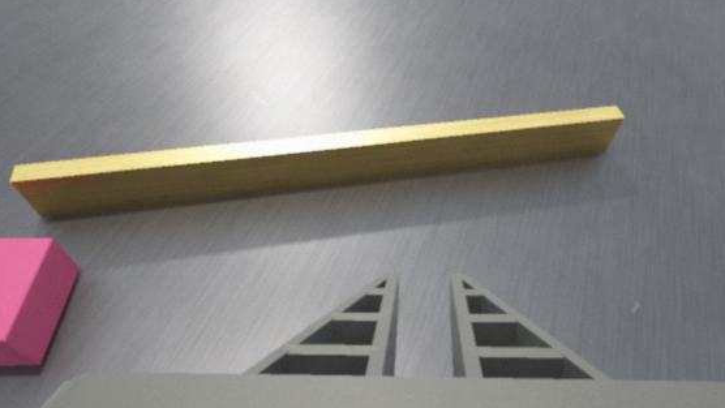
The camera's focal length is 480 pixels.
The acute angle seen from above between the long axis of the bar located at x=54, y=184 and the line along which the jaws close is 14 deg.
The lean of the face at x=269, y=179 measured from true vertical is 0 deg.
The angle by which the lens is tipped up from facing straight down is 40 deg.
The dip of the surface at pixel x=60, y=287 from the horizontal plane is 90 deg.
